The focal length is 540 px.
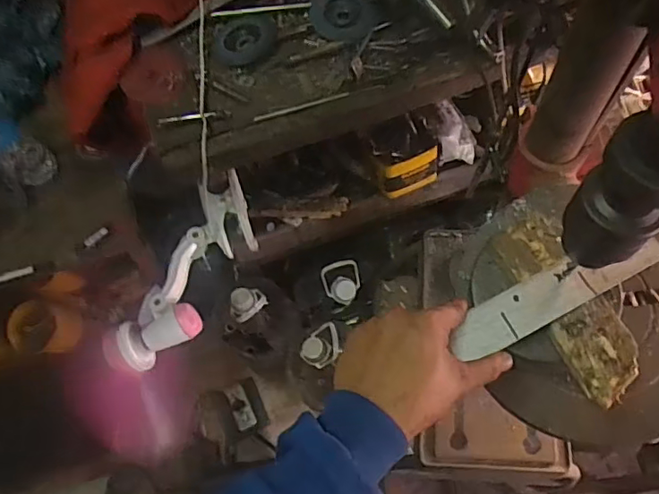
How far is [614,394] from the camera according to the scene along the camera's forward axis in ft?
1.292

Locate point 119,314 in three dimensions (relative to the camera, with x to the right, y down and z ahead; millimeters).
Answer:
(-447, 145, 1214)

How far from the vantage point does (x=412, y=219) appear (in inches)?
45.60

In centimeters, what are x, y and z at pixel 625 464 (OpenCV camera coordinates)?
(66.7, 49.2, 115.4)

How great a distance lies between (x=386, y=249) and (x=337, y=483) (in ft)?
2.838

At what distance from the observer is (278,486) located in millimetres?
332

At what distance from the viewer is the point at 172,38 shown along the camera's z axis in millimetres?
739

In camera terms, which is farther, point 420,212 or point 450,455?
point 420,212

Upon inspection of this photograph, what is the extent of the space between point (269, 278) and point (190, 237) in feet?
1.098

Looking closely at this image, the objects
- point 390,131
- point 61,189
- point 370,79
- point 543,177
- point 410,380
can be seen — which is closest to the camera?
point 410,380

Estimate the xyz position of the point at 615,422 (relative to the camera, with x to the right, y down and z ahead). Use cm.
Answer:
(25.0, 15.4, 44.7)

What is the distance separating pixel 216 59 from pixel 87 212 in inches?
16.61

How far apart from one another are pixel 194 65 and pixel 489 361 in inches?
22.19

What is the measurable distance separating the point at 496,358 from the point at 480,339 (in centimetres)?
2.0

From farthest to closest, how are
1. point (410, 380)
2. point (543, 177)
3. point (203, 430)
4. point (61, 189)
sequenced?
point (203, 430), point (61, 189), point (543, 177), point (410, 380)

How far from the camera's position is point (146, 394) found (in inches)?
31.20

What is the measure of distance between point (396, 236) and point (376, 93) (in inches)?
19.36

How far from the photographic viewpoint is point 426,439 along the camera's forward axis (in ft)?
2.616

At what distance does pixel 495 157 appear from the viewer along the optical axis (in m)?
0.602

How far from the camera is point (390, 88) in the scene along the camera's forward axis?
0.711 meters

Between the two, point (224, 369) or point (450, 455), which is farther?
point (224, 369)

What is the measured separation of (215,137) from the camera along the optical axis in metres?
0.700
